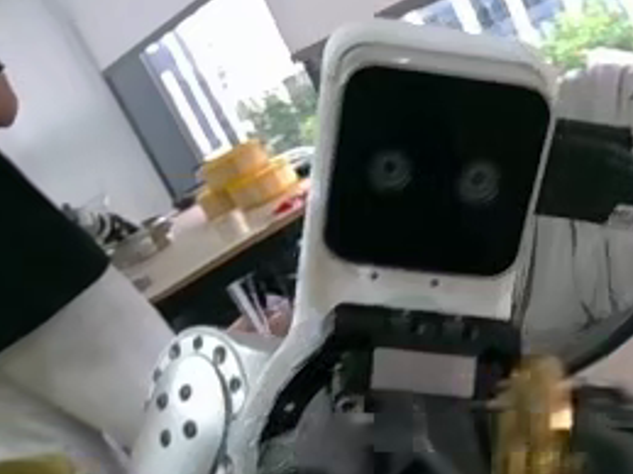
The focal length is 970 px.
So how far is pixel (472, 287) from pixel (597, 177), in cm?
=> It's about 4.3 cm.
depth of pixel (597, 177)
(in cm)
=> 20.8 cm.
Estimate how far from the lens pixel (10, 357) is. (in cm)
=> Roughly 112.7 cm.
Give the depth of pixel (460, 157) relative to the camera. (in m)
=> Roughly 0.183 m.
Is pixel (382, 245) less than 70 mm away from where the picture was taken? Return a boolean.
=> False
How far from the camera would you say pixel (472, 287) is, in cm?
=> Close to 18.8 cm.
